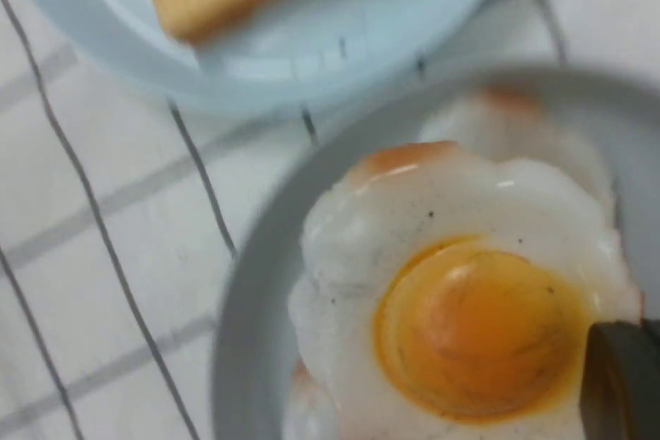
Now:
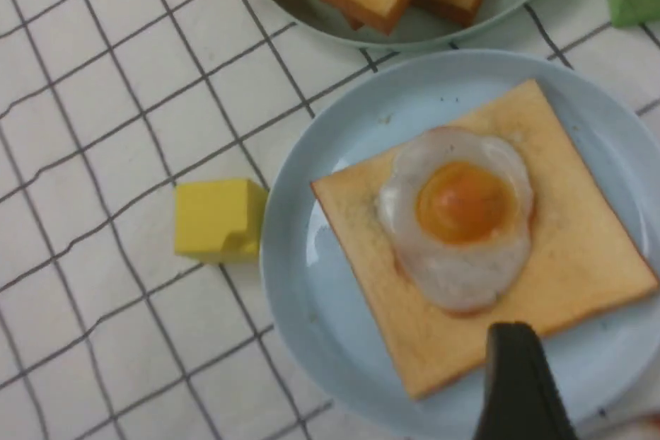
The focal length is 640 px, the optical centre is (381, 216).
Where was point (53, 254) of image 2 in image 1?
out of view
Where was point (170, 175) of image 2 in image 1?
out of view
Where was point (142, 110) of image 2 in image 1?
out of view
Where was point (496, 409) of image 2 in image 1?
on the gripper
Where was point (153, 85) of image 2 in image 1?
out of view
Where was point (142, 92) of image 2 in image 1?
out of view
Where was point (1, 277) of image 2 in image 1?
out of view
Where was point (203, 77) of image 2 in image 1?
out of view
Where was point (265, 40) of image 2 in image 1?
out of view
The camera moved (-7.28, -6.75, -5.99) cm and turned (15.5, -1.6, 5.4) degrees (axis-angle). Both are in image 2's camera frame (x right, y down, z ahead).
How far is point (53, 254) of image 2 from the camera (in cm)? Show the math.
Same point in image 1: out of view, so can't triangulate
Depth by eye ≈ 33.8 cm
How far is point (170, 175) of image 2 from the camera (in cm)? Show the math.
Same point in image 1: out of view, so can't triangulate
Depth by eye ≈ 33.4 cm
